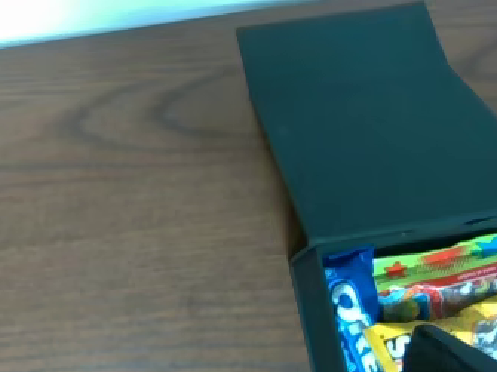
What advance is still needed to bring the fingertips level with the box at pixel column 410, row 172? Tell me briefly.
The box at pixel column 410, row 172: 0.275 m.
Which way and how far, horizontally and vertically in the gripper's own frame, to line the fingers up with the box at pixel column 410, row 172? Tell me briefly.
You'd move 0.184 m to the right and 0.092 m down.
